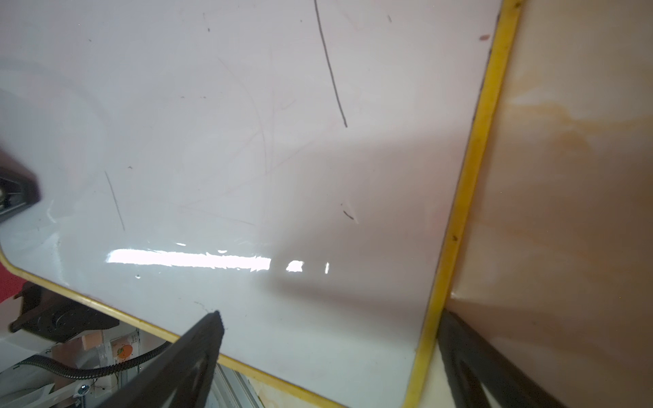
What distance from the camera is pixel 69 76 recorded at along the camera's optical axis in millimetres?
158

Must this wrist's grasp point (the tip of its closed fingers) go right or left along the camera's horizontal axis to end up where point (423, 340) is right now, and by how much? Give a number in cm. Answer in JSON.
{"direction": "right", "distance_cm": 4.2}

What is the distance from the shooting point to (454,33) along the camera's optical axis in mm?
78

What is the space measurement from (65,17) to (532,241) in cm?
28.6

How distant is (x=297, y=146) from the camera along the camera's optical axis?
0.345 feet

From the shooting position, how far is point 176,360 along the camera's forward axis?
7.3 centimetres

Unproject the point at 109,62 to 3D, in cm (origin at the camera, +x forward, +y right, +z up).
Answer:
(14.2, -13.5, 8.0)

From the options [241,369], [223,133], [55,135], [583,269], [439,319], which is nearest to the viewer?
[583,269]

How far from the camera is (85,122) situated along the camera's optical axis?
0.158 meters

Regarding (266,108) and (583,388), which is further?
(266,108)

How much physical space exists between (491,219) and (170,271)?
176mm

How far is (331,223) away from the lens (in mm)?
106

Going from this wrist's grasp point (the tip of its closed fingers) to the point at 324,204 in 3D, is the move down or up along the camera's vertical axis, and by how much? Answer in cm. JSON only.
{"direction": "up", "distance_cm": 4.9}

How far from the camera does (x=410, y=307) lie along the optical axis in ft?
0.331

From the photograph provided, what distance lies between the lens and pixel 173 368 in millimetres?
72

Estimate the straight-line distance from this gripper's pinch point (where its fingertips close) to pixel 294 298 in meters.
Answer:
0.034

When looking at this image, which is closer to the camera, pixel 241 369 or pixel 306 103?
pixel 306 103

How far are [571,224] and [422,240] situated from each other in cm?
4.4

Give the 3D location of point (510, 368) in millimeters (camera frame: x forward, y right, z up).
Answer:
(63, 51, -43)

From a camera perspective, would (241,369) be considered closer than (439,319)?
No

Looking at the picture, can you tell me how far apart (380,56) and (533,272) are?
0.089 m

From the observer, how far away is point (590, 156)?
0.066 m

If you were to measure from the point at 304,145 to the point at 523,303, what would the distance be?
9.9 cm

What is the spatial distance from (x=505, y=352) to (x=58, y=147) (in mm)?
293

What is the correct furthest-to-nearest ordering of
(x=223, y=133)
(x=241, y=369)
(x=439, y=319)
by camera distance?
1. (x=241, y=369)
2. (x=223, y=133)
3. (x=439, y=319)

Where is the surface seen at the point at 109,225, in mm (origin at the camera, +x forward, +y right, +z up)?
(162, -154, -17)

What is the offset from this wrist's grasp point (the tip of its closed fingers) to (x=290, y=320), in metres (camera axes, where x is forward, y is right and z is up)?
(0.033, -0.021, -0.012)
